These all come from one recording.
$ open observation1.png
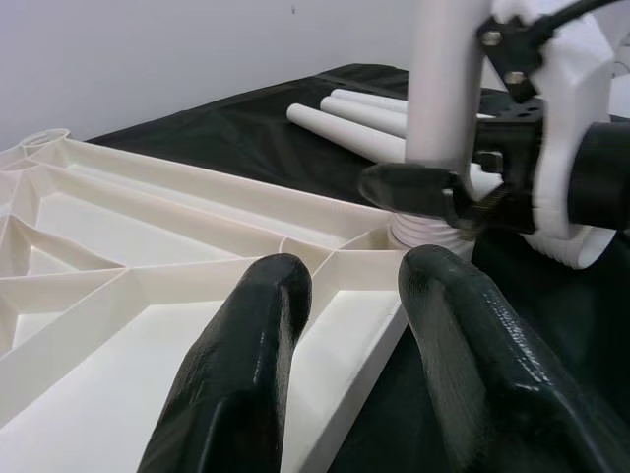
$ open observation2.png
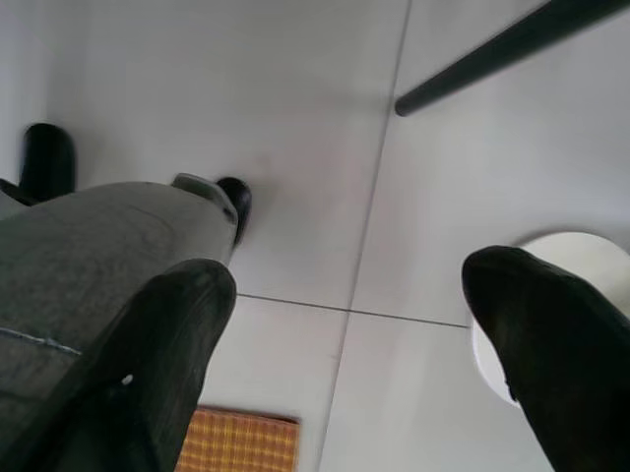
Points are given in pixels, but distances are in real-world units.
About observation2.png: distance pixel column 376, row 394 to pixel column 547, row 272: 25.7 in
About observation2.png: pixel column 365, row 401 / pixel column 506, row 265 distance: 25.5 in
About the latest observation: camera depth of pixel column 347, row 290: 24.5 in
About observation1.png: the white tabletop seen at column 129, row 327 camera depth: 8.4 in
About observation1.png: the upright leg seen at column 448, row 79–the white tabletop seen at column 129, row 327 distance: 8.2 in
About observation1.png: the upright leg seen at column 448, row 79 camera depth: 7.1 in
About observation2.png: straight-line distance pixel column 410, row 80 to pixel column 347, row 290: 13.0 in
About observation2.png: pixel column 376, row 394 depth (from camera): 26.5 in
